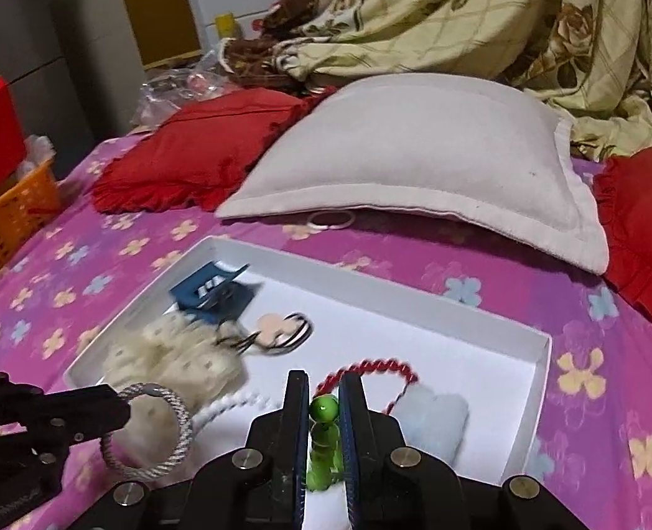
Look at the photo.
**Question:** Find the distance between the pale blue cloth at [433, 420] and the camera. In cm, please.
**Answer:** Close to 20.0 cm.

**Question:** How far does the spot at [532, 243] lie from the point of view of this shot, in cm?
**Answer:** Its depth is about 30.2 cm.

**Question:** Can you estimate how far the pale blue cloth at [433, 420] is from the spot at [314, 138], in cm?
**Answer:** Somewhere around 32.5 cm.

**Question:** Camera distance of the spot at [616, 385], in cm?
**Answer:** It's roughly 21.5 cm from the lens.

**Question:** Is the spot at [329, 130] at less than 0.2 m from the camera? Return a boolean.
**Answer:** false

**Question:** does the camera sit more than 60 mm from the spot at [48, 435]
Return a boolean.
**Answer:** true

